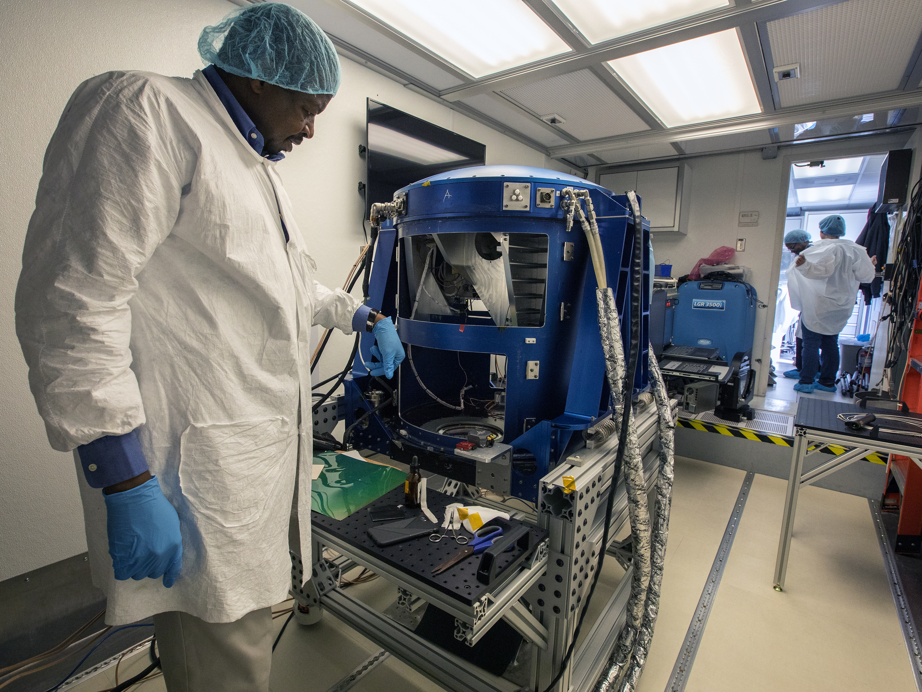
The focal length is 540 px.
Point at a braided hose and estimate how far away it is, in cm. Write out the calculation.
Location: (586, 230)
Opposite edges: (572, 187), (607, 285)
Size in pixels = sqrt((607 - 572)^2 + (285 - 187)^2) = 104 px
True size ≈ 26.9 cm
Depth = focal length * true size / size in pixels = 540 * 26.9 / 104 = 139.7 cm
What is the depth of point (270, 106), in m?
1.104
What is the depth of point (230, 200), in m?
1.002
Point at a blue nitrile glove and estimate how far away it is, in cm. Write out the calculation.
Location: (144, 534)
Opposite edges: (132, 488), (167, 588)
Size in pixels = sqrt((167 - 132)^2 + (588 - 488)^2) = 106 px
True size ≈ 18.2 cm
Depth = focal length * true size / size in pixels = 540 * 18.2 / 106 = 92.7 cm
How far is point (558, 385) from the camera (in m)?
1.561
